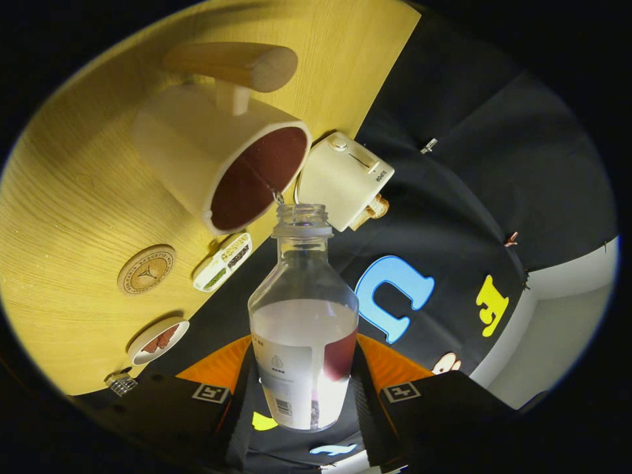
Q: Depth to the cream cup seen at (x=220, y=154), please. Round it.
A: 7 cm
Q: I'd like the distance from the camera to the cream toaster seen at (x=346, y=178). Round it.
A: 39 cm
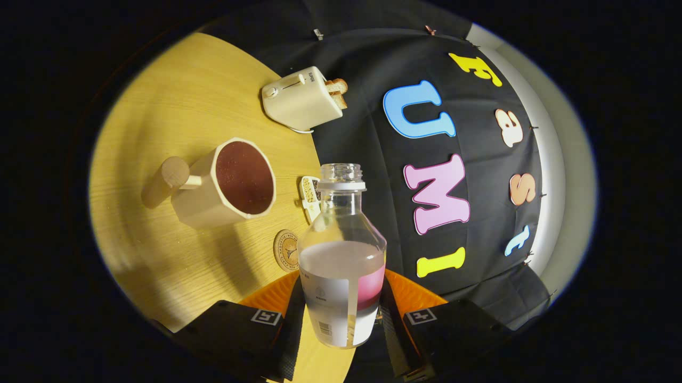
Q: Depth to the open bottle seen at (x=342, y=256), please. Round it.
A: 9 cm
Q: I'd like the distance from the camera to the spot at (x=365, y=166). Round it.
A: 71 cm
